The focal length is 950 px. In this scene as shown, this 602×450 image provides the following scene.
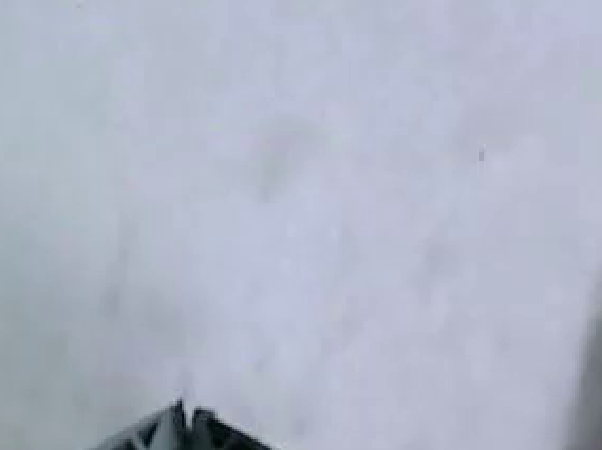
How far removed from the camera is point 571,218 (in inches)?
6.24

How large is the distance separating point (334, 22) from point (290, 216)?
3.3cm

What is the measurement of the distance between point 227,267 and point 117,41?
0.04m

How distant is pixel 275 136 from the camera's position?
158 mm

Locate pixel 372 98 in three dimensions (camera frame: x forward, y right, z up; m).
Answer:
(0.160, 0.012, 0.021)

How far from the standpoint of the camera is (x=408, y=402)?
0.15 m

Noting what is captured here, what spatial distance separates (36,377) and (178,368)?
0.075ft

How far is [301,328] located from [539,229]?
42 mm

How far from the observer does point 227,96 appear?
158mm

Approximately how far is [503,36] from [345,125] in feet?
0.10

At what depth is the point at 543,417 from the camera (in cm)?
15.4

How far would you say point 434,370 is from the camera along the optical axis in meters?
0.15

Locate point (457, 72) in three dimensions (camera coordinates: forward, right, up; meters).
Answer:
(0.161, 0.026, 0.025)

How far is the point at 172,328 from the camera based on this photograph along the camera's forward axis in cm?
15.2

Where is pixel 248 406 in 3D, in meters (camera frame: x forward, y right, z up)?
(0.151, -0.008, -0.029)

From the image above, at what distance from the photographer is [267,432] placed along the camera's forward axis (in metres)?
0.15

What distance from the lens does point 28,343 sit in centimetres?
15.0

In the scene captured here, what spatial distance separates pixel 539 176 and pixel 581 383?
1.34 inches
